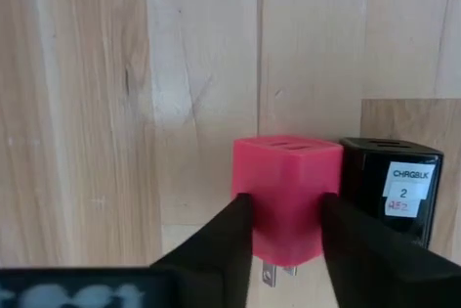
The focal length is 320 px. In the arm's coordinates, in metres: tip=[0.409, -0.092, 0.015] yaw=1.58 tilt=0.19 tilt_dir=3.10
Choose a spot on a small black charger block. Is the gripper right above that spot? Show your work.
Small black charger block: at (392, 166)
Where the gripper would land: (290, 208)
Offset right in the image ≈ 0.028 m
Offset up in the image ≈ 0.018 m
Image right, in the arm's axes = (cos(yaw), sin(yaw)) = (cos(1.58), sin(1.58)) = (-0.009, 1.000)
Image up, in the arm's axes = (-sin(yaw), cos(yaw)) = (-1.000, -0.009)
Move = offset right × image right + offset up × image up = 0.028 × (-0.009, 1.000) + 0.018 × (-1.000, -0.009) = (-0.018, 0.028) m
Goal = tip + move = (0.409, -0.092) + (-0.018, 0.028) = (0.391, -0.064) m
Length of the move = √((-0.018)² + 0.028²) = 0.033 m
Lined up (within 0.02 m)? 0.033 ≥ 0.02, so no
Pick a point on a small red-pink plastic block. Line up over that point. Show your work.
Small red-pink plastic block: at (285, 165)
Where the gripper would land: (290, 208)
Offset right in the image ≈ -0.003 m
Offset up in the image ≈ 0.018 m
Image right, in the arm's axes = (cos(yaw), sin(yaw)) = (cos(1.58), sin(1.58)) = (-0.009, 1.000)
Image up, in the arm's axes = (-sin(yaw), cos(yaw)) = (-1.000, -0.009)
Move = offset right × image right + offset up × image up = -0.003 × (-0.009, 1.000) + 0.018 × (-1.000, -0.009) = (-0.018, -0.003) m
Goal = tip + move = (0.409, -0.092) + (-0.018, -0.003) = (0.391, -0.095) m
Length of the move = √((-0.018)² + (-0.003)²) = 0.018 m
Lined up before moving (within 0.02 m)? 0.018 < 0.02, so yes
